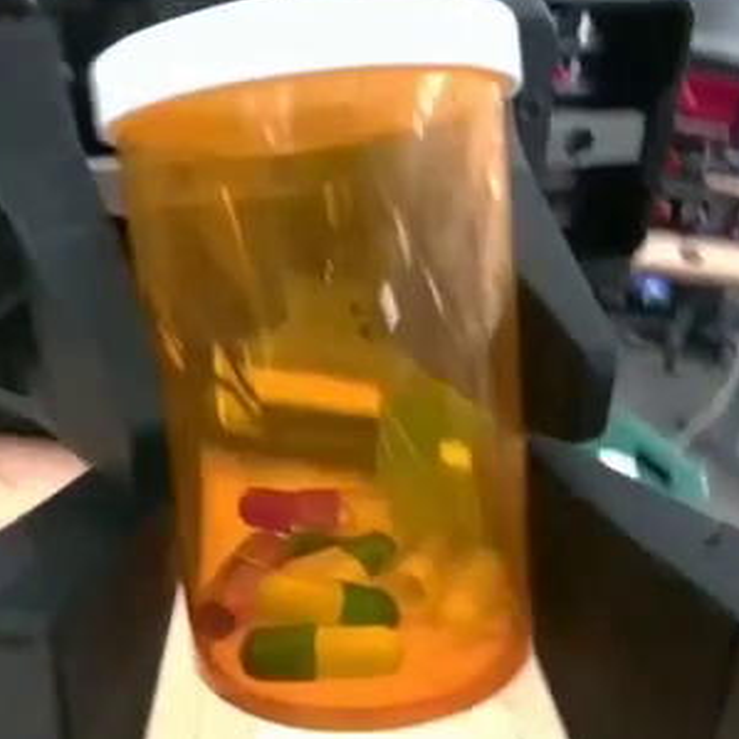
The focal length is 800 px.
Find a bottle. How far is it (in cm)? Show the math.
Position in the image: (327, 359)
Edges: (166, 419), (519, 376)
Apparent size = sqrt((519 - 166)^2 + (419 - 376)^2) = 356 px
Actual size: about 3.8 cm
Distance from the camera = focal length * actual size / apparent size = 800 * 3.8 / 356 = 8.5 cm
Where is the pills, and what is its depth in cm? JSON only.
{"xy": [292, 582], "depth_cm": 8.0}
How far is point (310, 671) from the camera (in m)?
0.079
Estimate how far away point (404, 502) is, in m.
0.079
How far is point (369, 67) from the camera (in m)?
0.076
